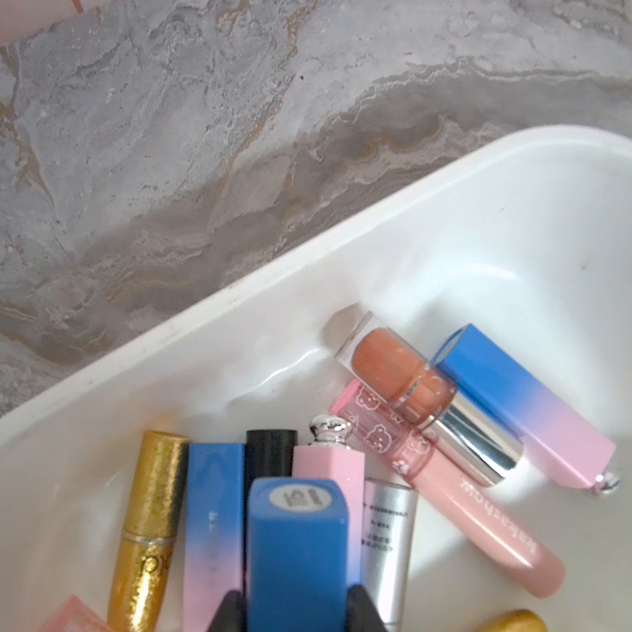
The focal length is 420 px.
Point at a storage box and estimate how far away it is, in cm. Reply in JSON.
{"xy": [612, 297], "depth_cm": 15.2}
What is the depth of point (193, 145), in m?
0.19
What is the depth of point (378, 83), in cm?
19.6
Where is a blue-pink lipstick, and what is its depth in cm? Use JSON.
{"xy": [294, 535], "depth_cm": 7.4}
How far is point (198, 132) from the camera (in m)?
0.19
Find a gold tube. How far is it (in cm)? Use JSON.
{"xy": [149, 535], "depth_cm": 14.8}
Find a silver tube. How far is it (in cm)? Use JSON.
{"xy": [390, 553], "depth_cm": 14.9}
